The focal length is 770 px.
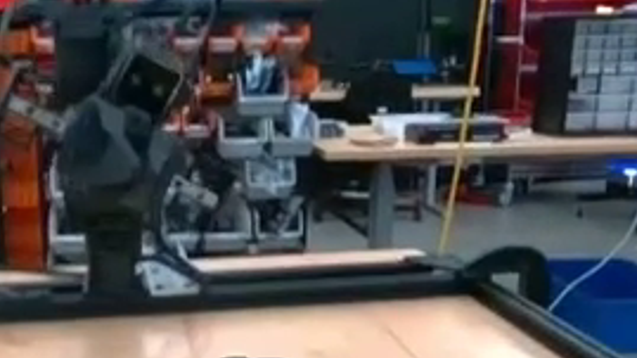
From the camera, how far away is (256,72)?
222.6 centimetres

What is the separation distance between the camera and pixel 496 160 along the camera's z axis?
8.008 ft

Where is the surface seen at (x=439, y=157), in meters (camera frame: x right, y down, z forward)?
(0.340, -0.057, 2.383)

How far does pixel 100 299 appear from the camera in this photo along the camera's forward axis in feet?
2.297

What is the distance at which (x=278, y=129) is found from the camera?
7.547ft

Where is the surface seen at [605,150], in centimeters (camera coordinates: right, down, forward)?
(82.6, -7.4, 248.2)

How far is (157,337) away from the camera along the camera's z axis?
0.656 m

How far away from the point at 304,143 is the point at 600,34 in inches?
38.26

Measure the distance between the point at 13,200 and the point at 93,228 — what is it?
1.759 metres

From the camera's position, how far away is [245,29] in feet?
7.259

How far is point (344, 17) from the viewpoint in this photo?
4317 mm

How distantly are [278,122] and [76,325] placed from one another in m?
1.648

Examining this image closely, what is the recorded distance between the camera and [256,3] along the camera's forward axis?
2179 millimetres

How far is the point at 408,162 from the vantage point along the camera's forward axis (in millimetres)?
2393

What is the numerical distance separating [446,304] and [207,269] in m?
0.249

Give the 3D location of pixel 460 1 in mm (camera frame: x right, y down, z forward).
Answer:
(734, -949, 4486)
